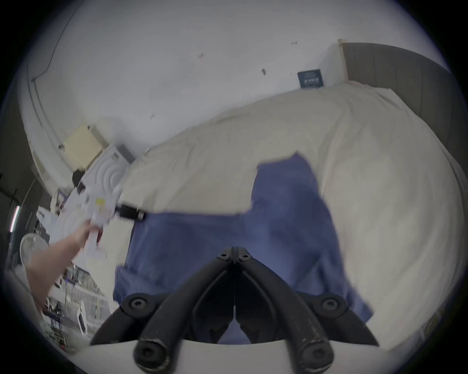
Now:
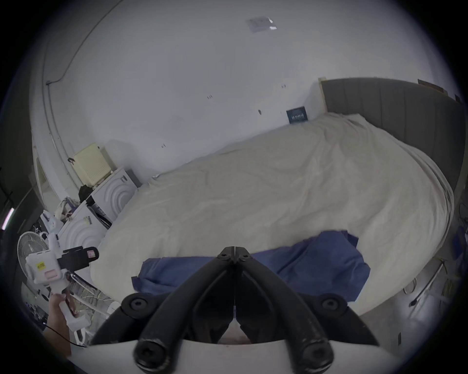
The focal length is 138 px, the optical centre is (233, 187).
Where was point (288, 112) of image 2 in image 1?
[299, 74]
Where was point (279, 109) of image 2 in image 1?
[288, 70]
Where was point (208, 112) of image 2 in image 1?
[199, 74]
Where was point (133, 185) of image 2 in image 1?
[125, 161]
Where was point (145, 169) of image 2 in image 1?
[137, 143]
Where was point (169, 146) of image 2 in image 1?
[159, 116]
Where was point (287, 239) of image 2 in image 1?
hidden
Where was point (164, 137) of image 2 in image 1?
[152, 107]
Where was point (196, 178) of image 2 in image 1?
[180, 155]
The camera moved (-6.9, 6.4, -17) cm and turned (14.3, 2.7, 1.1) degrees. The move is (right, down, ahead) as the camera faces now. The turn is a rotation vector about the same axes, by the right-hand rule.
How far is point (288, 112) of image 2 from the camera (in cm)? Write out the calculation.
In image 1: (299, 74)
Lens distortion: too large to triangulate
Depth ~ 101.7 cm
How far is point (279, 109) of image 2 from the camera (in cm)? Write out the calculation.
In image 1: (288, 70)
Lens distortion: too large to triangulate
Depth ~ 101.7 cm
